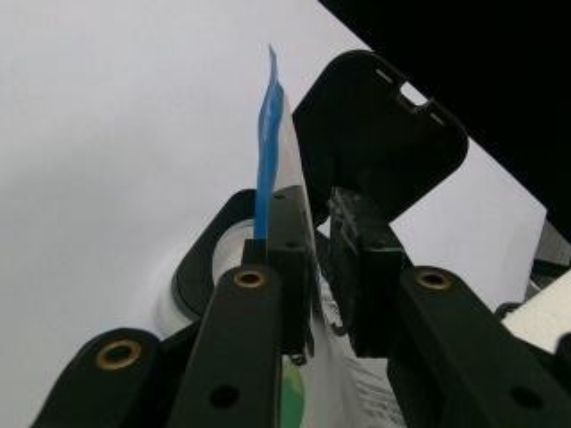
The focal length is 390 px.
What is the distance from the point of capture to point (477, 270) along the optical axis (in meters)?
0.364

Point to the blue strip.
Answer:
(268, 141)

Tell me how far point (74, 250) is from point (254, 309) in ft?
0.669

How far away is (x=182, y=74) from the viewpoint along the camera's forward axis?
1.044ft

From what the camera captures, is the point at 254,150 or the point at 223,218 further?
the point at 254,150

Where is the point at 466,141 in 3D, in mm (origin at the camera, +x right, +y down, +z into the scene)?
(77, -31, 166)

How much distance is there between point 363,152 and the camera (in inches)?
7.22

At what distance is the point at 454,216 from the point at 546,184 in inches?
14.88

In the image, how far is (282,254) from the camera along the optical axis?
8.0 centimetres

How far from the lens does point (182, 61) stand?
1.062 ft

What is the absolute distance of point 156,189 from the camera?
266 mm

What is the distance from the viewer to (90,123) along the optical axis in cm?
26.6

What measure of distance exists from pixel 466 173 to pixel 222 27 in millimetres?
292

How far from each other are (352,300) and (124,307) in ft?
0.603

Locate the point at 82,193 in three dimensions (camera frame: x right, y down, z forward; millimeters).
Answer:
(-130, -13, 245)

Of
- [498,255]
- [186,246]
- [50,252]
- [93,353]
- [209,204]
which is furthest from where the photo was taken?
[498,255]

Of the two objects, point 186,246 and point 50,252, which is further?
point 186,246

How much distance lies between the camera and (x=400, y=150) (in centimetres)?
17.6

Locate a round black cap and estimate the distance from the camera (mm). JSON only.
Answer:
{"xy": [380, 125], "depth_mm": 173}
